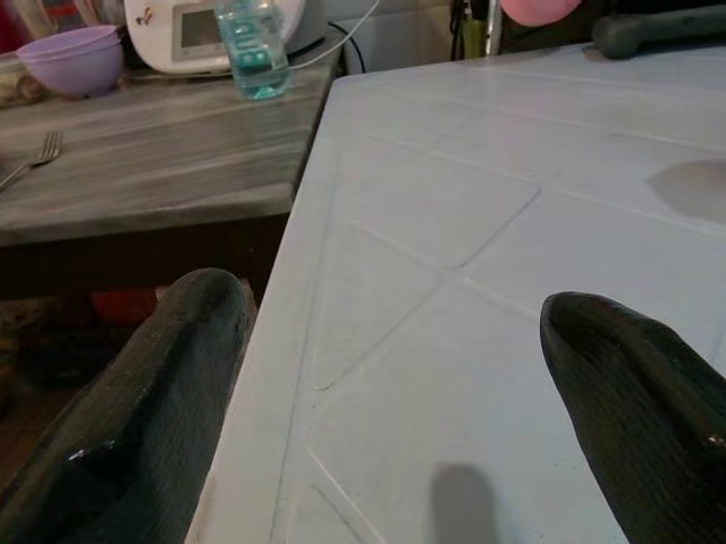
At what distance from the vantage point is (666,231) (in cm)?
22.6

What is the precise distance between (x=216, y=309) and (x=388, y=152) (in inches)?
11.67

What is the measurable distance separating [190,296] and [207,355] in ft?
0.042

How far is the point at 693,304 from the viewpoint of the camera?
0.185m

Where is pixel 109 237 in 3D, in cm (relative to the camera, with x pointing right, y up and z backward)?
(-19.4, 2.5, -34.5)

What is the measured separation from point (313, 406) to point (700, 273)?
0.575ft

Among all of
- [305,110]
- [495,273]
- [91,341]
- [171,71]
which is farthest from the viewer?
[91,341]

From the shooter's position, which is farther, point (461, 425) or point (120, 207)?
point (120, 207)

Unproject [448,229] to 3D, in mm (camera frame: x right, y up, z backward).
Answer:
(46, 23, -255)

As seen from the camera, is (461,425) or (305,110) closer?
(461,425)

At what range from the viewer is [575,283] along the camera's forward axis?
0.670 ft

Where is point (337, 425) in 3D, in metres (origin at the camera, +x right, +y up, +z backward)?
(-0.010, -0.055, -0.161)

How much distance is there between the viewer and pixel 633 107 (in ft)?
1.198

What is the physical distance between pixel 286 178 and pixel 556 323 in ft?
0.910

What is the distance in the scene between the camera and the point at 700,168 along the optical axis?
0.888 feet

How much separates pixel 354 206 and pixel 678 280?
6.97 inches

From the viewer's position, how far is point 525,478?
137mm

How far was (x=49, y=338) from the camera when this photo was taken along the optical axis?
0.951m

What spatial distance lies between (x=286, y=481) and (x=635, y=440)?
11.1 centimetres

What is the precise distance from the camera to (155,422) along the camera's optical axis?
0.059m

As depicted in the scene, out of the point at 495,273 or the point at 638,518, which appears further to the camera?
the point at 495,273

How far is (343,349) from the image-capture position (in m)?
0.191

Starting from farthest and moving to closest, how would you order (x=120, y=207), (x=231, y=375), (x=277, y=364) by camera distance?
(x=120, y=207) → (x=277, y=364) → (x=231, y=375)
